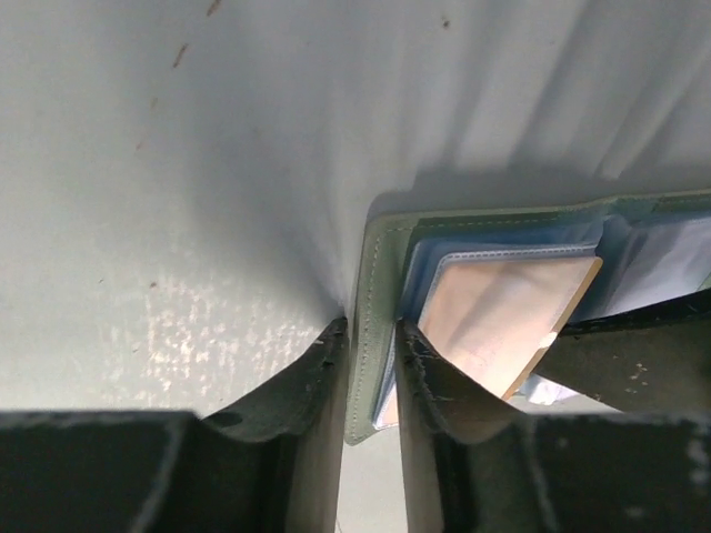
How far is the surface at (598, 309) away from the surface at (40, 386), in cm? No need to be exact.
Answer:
I'd say 18 cm.
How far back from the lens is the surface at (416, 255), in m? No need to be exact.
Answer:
Maybe 0.13 m.
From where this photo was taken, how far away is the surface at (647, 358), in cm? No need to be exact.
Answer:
The surface at (647, 358) sits about 15 cm away.
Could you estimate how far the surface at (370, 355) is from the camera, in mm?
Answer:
160 mm from the camera.
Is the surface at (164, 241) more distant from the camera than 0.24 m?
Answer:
no
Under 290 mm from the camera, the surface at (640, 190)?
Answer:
yes
